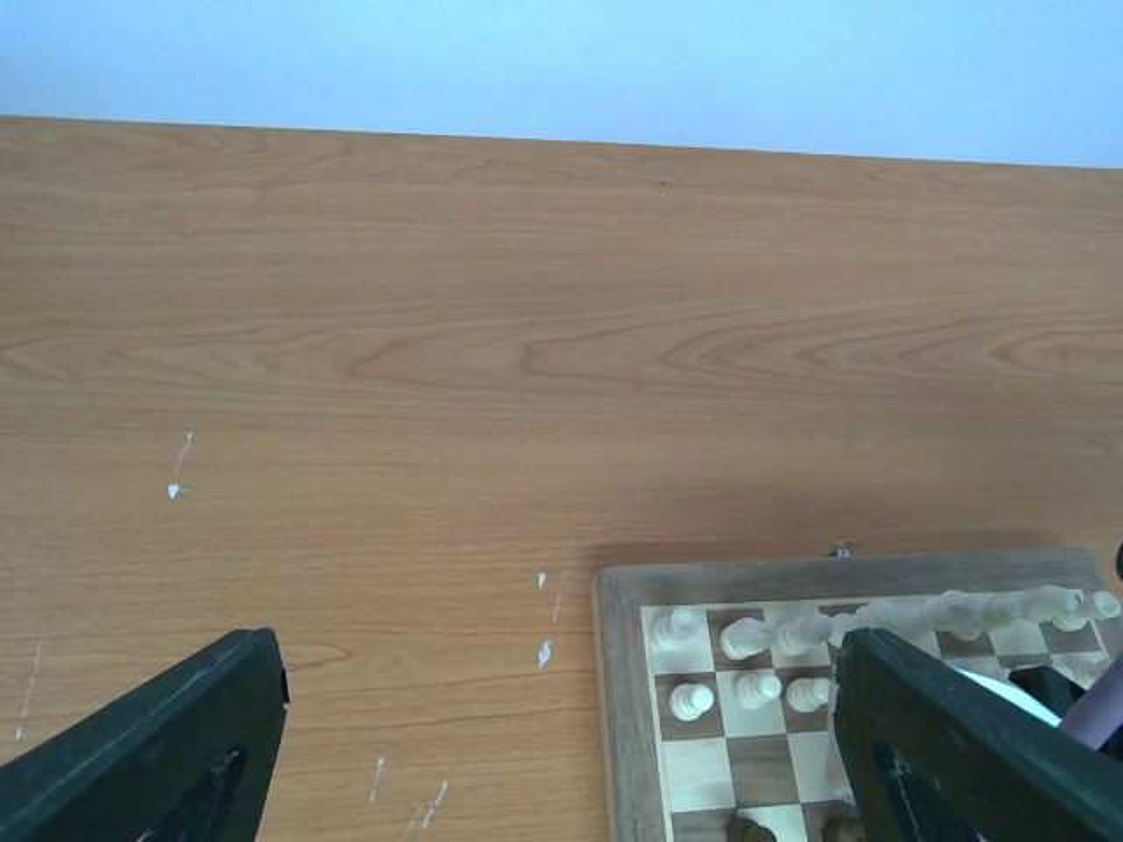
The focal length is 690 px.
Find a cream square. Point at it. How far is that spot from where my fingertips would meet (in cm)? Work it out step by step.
Where the fingertips would meet: pixel (560, 671), depth ≈ 9.5 cm
Cream square: pixel (695, 763), depth ≈ 31.6 cm
Ahead = object depth - fingertip depth = 31.6 - 9.5 = 22.1 cm
Right of the fingertips ≈ 6.4 cm
Down from the fingertips ≈ 12.3 cm
Straight-line distance = sqrt(ahead^2 + right^2 + down^2) = sqrt(22.1^2 + 6.4^2 + 12.3^2) = 26.1 cm
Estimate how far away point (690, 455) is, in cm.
41.7
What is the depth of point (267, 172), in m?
0.481
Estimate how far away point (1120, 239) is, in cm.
55.0
